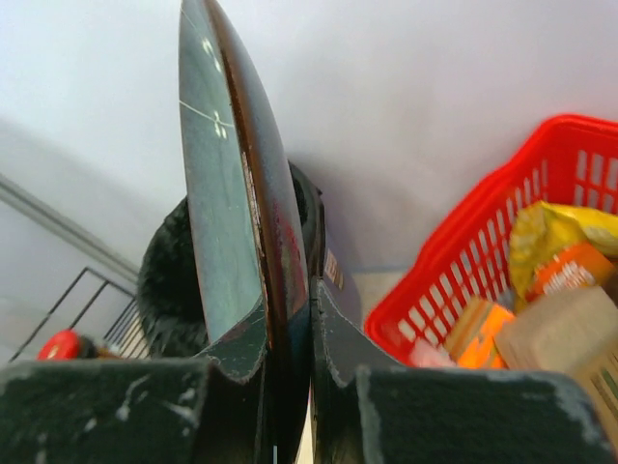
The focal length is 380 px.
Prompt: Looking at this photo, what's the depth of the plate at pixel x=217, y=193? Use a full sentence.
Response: The plate at pixel x=217, y=193 appears at a camera distance of 22.0 centimeters.

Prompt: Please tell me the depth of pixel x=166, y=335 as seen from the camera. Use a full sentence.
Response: The camera sees pixel x=166, y=335 at a depth of 38.5 centimeters.

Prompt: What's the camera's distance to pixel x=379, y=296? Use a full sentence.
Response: The distance from the camera to pixel x=379, y=296 is 64.3 centimeters.

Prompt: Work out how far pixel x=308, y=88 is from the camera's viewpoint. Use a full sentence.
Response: From the lens, pixel x=308, y=88 is about 42.2 centimeters away.

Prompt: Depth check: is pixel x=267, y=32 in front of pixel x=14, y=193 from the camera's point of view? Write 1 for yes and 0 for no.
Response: 1

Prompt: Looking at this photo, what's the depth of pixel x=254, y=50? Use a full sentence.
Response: As far as I can tell, pixel x=254, y=50 is 39.7 centimeters from the camera.

